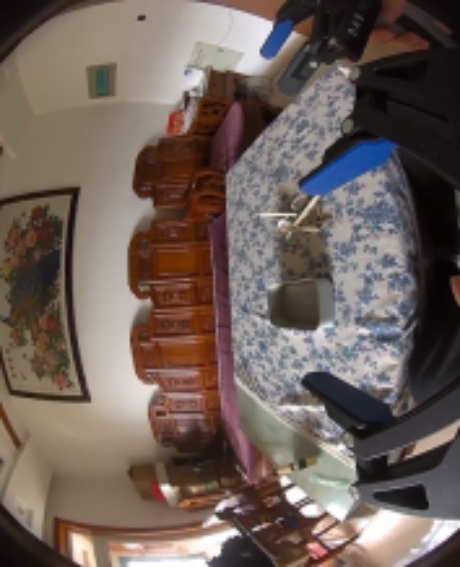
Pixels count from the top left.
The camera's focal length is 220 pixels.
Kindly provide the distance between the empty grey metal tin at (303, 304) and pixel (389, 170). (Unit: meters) 0.406
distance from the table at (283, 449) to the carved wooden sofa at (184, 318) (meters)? 1.203
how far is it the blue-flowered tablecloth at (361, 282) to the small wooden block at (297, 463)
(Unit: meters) 0.551
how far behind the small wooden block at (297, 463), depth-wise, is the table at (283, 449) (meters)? 0.175
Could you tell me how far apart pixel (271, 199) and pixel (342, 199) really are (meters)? 0.305
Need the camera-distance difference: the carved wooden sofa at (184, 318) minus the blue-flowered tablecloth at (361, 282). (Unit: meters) 1.220
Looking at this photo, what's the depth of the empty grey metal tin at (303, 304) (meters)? 0.578
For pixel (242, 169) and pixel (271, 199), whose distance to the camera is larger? pixel (242, 169)
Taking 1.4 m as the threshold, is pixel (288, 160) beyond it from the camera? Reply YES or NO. NO
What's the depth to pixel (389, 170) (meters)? 0.321
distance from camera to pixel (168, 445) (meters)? 1.560
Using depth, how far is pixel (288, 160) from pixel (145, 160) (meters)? 1.514
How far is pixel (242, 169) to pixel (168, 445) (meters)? 2.262
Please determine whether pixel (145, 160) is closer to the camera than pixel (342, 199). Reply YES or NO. NO
